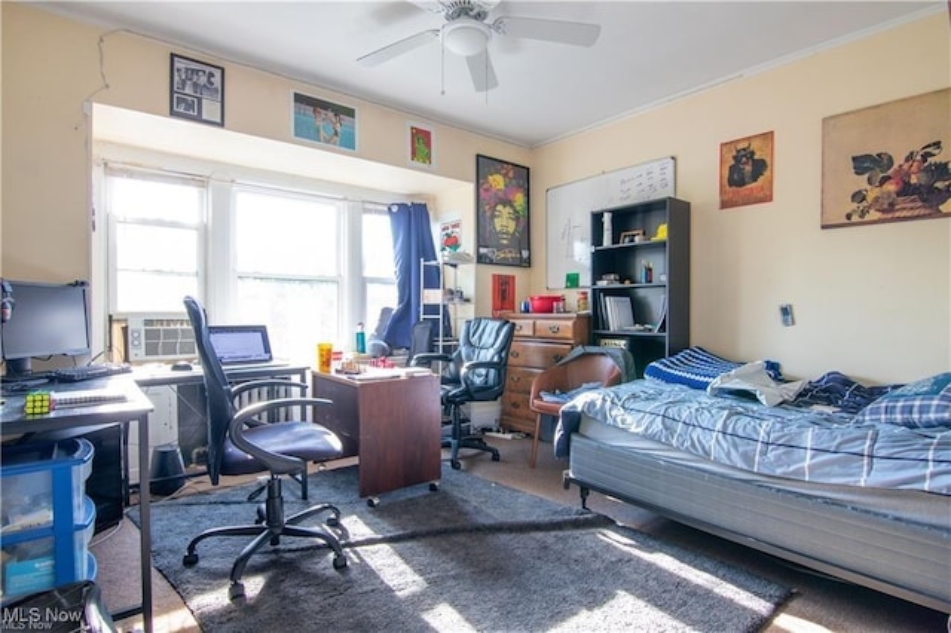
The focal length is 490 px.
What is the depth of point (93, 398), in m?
1.573
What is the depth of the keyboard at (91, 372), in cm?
227.1
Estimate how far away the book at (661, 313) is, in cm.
350.4
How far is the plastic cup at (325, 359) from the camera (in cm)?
304.5
